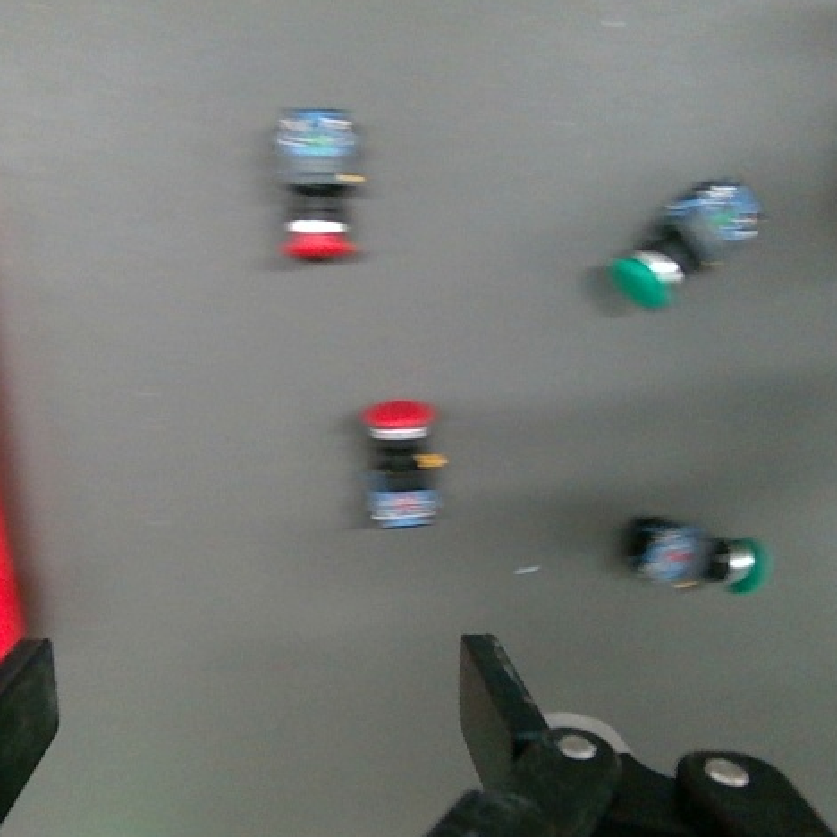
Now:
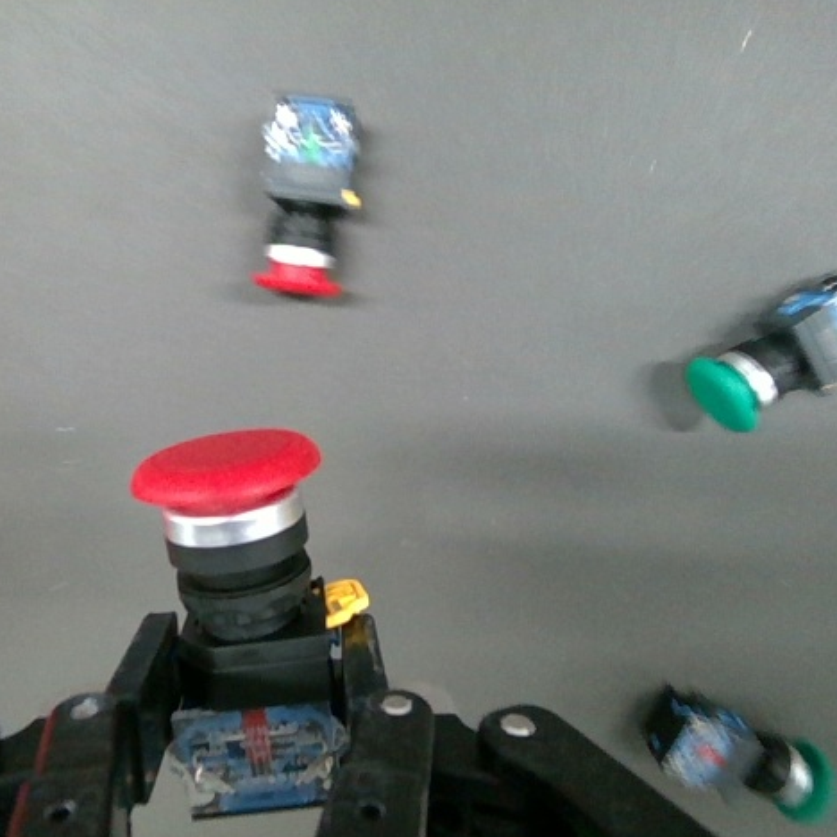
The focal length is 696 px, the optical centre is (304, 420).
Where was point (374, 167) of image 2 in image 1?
[364, 152]
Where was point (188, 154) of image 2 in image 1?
[218, 164]
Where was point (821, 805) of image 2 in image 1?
[759, 575]
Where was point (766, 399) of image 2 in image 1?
[672, 282]
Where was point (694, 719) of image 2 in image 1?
[658, 536]
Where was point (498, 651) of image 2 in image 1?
[508, 511]
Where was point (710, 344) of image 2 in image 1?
[625, 247]
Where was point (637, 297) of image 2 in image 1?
[568, 222]
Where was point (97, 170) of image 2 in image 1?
[149, 187]
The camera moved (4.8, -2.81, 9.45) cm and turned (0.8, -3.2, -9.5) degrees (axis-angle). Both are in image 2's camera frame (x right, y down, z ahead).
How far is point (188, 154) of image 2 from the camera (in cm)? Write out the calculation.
In image 1: (218, 164)
Lens distortion: small
Without the rotation = (218, 164) rotated by (-0.8, 3.2, 9.5) degrees = (300, 168)
Shift in x = 300 - 188 = 112 px
Pixels from centre = 300 - 304 = -4 px
Depth = (focal length * move right - pixels from centre * move ahead) / shift = (696 * 4.8 - (-4) * 9.45) / 112 = (3340.8 - (-37.8)) / 112 = 3378.6 / 112 = 30.2 cm
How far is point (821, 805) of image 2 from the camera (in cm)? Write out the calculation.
In image 1: (759, 575)
Lens distortion: small
Without the rotation = (759, 575) rotated by (-0.8, 3.2, 9.5) degrees = (784, 671)
Shift in y = 671 - 805 = -134 px
Pixels from centre = 671 - 420 = 251 px
Depth = (focal length * move down - pixels from centre * move ahead) / shift = (696 * (-2.81) - 251 * 9.45) / (-134) = (-1955.76 - 2371.95) / (-134) = -4327.71 / (-134) = 32.3 cm
